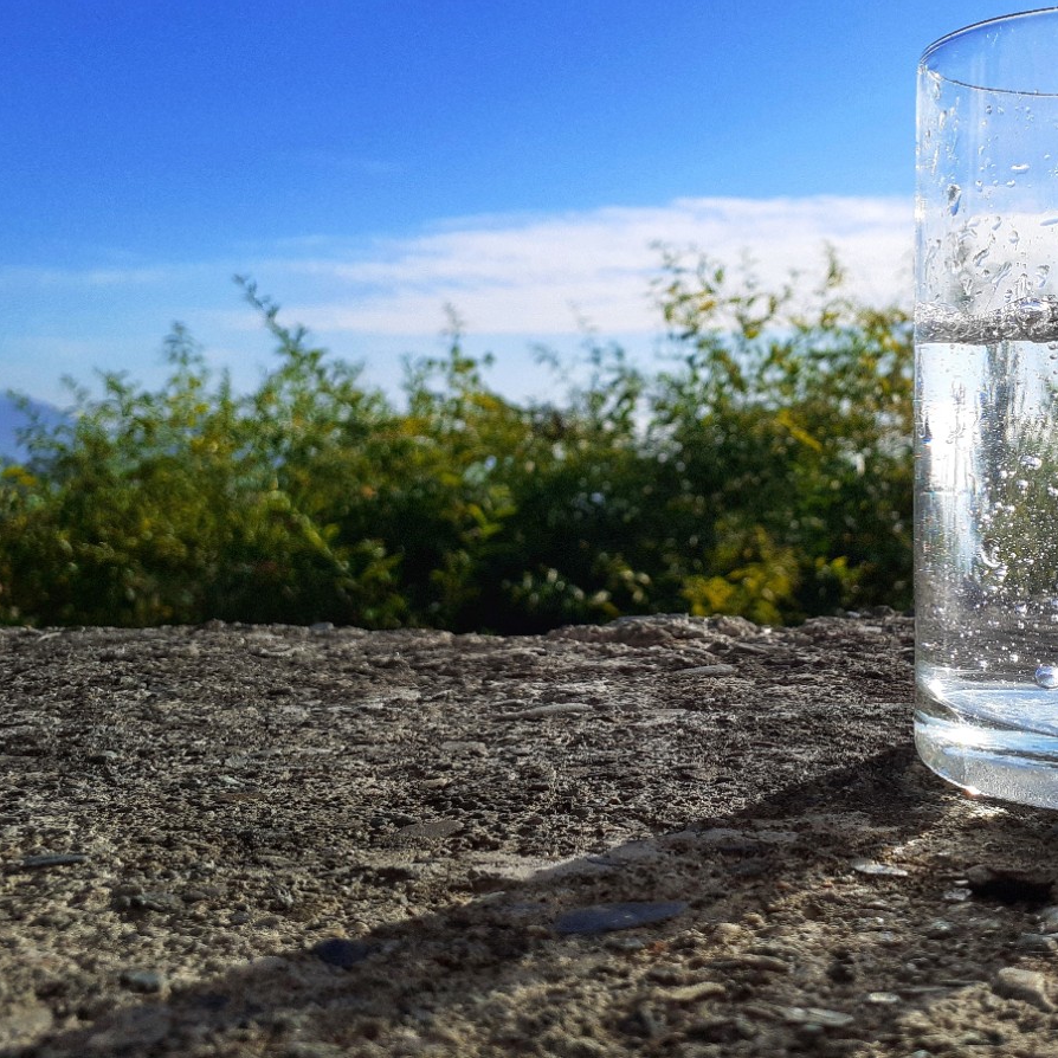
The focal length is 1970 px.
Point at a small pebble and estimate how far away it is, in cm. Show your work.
Position in the image: (618, 916)
Edge pixels: (555, 924), (685, 907)
Span in pixels = √((685 - 555)² + (924 - 907)²) = 131 px
Real span ≈ 1.9 cm
Depth = focal length × real span / span in pixels = 1970 × 1.9 / 131 = 28.6 cm
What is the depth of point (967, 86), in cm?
32.7
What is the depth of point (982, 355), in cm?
32.7
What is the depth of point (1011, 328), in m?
0.324
